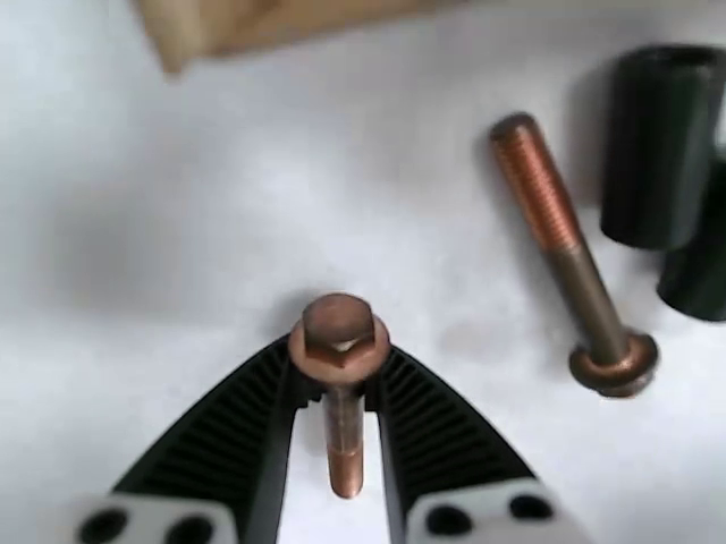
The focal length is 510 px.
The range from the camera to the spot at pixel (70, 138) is 99 millimetres.
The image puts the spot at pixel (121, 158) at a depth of 102 millimetres.
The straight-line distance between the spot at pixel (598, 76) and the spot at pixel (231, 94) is 68 millimetres.
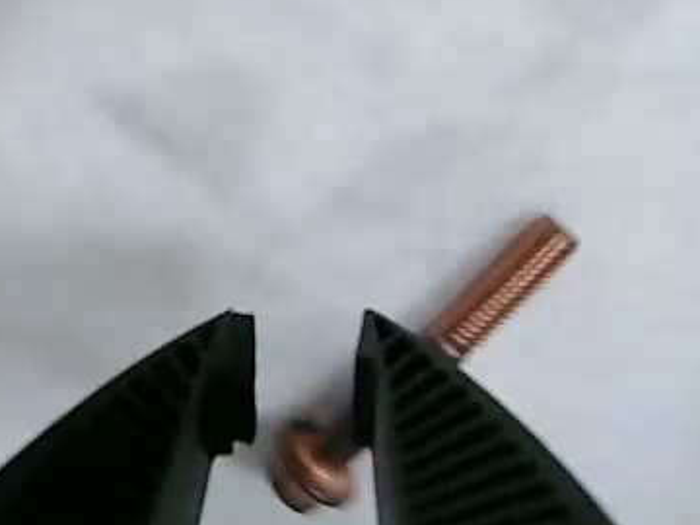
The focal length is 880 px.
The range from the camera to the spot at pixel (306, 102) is 147 millimetres.
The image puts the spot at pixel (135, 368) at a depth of 116 millimetres.
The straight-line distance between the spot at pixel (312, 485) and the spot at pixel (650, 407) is 73 millimetres.
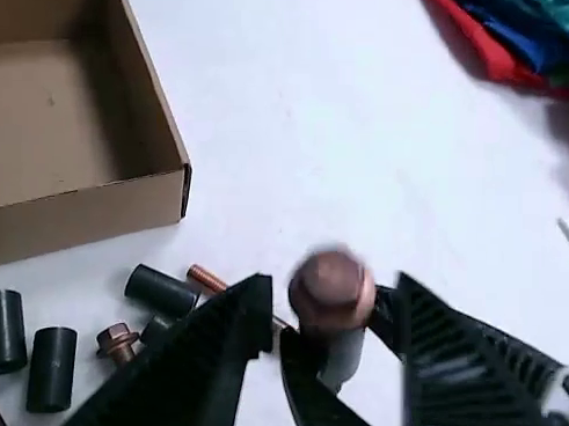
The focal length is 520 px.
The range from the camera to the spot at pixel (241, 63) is 377 millimetres.
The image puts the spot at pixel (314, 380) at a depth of 133 millimetres.
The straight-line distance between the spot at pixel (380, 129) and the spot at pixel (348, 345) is 266 millimetres.
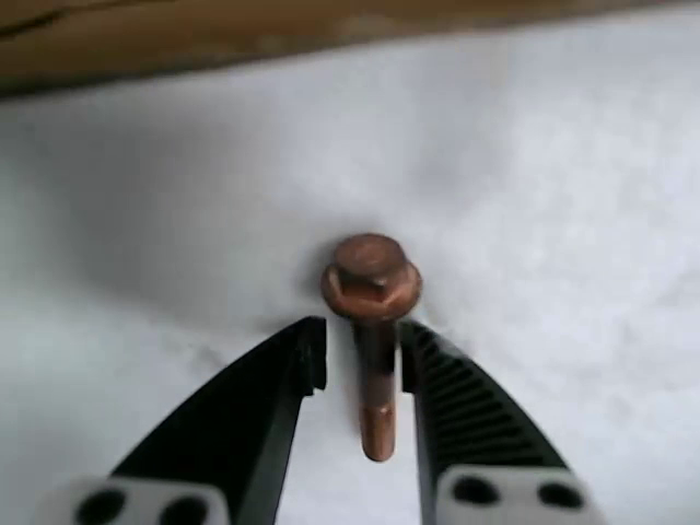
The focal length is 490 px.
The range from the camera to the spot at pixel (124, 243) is 127 millimetres.
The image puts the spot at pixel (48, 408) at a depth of 161 millimetres.
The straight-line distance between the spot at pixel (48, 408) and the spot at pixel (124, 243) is 74 millimetres.
